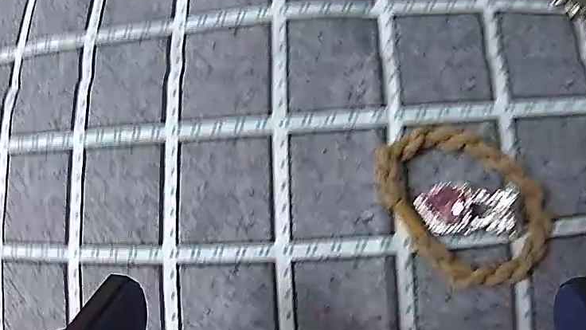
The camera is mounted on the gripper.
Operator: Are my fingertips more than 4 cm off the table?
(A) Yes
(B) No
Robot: (B) No
